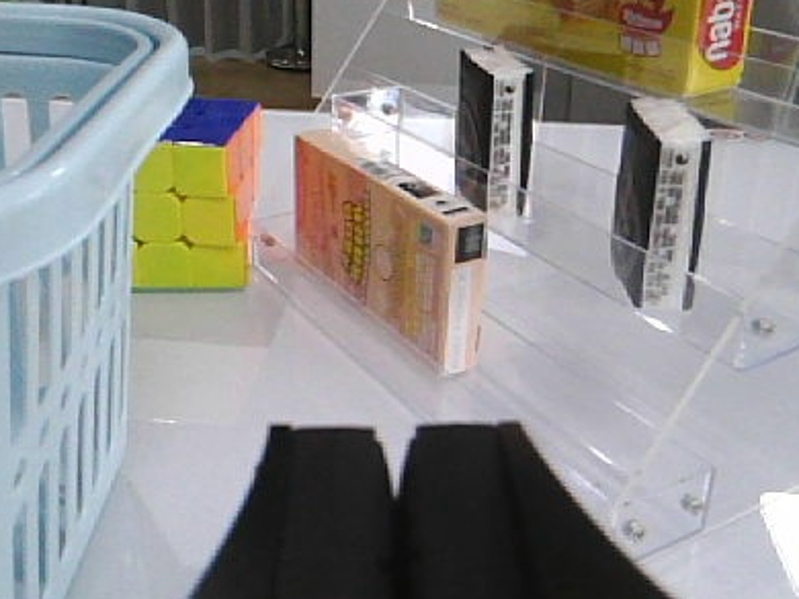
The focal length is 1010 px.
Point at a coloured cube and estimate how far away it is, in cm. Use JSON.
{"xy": [193, 189], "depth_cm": 55.2}
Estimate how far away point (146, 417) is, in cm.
46.6
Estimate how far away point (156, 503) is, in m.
0.411
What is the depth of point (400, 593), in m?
0.088
